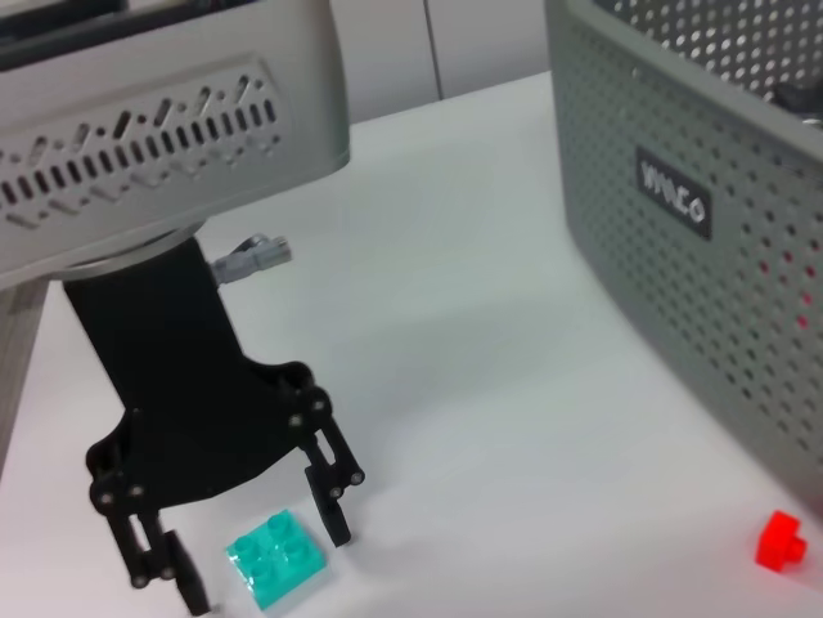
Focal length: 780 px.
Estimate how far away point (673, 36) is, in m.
0.462
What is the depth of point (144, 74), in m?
0.172
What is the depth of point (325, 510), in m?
0.315
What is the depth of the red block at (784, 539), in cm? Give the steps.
Physical size ≈ 2.1 cm
Edges: (770, 569), (795, 518)
Size in the image = √((795 − 770)² + (569 − 518)²) = 57 px
Distance from the camera = focal length × physical size / size in the image = 780 × 2.1 / 57 = 28.7 cm
